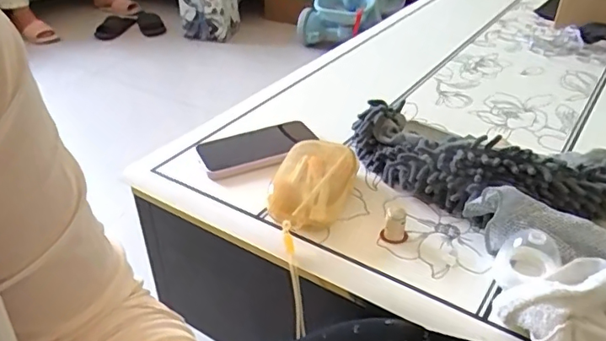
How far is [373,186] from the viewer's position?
2.156 feet

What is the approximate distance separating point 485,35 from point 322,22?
114.6 cm

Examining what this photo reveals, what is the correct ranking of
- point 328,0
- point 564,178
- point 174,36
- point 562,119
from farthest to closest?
point 174,36 > point 328,0 > point 562,119 > point 564,178

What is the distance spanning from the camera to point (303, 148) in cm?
68.2

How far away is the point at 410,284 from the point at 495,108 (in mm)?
422

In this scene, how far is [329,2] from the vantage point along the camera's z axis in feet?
6.90

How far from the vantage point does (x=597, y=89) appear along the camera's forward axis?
89.1 centimetres

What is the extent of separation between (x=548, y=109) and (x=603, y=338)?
479 millimetres

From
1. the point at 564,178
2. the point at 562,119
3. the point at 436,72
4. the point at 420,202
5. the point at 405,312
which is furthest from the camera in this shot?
the point at 436,72

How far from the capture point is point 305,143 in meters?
0.68

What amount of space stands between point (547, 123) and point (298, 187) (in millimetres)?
429

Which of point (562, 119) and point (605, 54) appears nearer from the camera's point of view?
point (562, 119)

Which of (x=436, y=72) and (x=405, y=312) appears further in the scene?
(x=436, y=72)

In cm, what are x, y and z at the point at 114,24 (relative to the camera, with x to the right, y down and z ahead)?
(-94.0, -72.4, 267.9)

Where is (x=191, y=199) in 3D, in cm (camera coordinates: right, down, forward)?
(-13.5, 3.5, 64.7)

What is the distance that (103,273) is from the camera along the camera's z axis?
1.053 feet

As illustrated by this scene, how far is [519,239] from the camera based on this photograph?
0.51 meters

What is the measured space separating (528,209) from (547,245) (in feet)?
0.17

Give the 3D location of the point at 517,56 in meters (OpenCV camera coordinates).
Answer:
(0.411, -0.217, 1.014)

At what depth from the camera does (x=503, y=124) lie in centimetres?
80.2

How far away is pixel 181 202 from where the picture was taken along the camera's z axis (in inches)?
25.70

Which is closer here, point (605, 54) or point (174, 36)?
point (605, 54)

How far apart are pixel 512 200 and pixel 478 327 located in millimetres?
151
